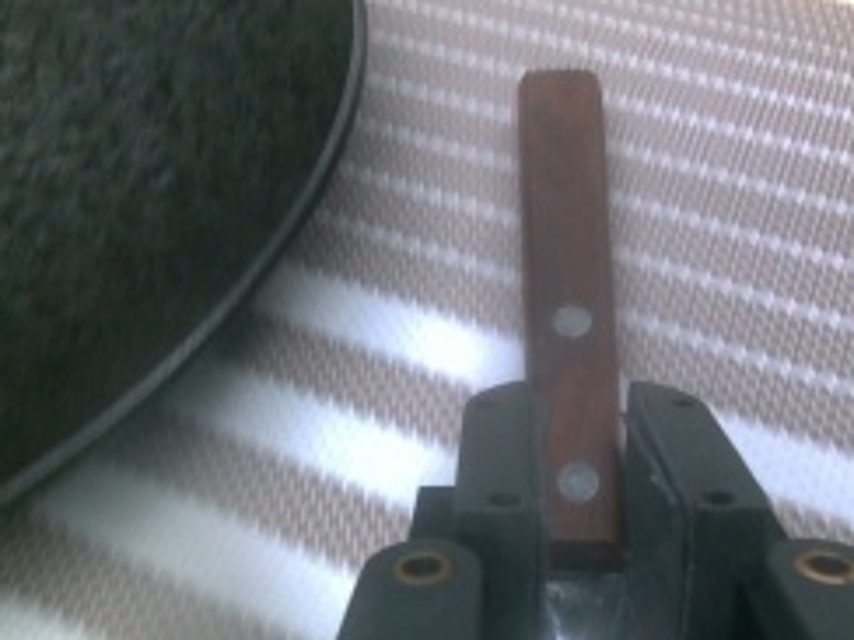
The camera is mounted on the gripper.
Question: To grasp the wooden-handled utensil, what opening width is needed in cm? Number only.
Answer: 1.2

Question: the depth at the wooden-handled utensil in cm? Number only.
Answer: 10.2

